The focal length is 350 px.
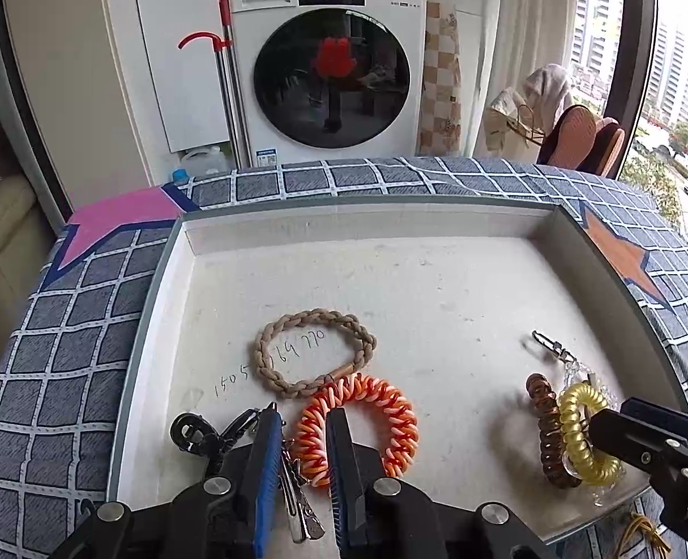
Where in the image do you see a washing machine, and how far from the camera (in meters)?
(329, 56), 0.922 meters

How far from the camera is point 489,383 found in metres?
0.166

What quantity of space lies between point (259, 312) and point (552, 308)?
0.630 ft

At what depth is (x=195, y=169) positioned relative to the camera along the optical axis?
108.8 cm

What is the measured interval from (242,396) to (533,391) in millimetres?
141

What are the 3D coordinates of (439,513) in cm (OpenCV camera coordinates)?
(2.3, 5.1, 6.4)

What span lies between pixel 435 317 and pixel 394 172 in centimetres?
16.8

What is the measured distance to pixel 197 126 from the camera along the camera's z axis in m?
1.004

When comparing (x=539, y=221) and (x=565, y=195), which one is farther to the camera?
(x=565, y=195)

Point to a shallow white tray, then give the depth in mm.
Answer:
[414,281], 216 mm

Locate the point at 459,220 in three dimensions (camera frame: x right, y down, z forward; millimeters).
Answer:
(84, -45, 244)

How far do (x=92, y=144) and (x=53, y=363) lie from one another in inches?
30.16

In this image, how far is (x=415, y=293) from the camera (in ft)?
0.686

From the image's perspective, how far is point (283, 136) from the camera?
1086 mm

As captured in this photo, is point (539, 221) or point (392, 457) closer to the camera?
point (392, 457)

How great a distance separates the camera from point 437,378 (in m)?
0.167

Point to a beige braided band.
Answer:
(314, 355)

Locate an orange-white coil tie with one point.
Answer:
[357, 429]

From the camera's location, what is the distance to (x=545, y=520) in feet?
0.369

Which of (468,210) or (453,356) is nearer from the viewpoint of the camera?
(453,356)

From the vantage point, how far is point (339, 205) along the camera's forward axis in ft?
0.743
